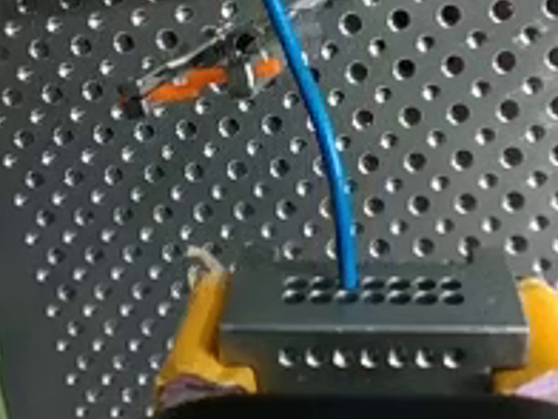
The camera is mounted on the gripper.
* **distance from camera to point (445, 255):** 37.2 cm
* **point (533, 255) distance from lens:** 36.0 cm
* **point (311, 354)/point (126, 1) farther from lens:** point (126, 1)
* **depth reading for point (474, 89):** 33.9 cm
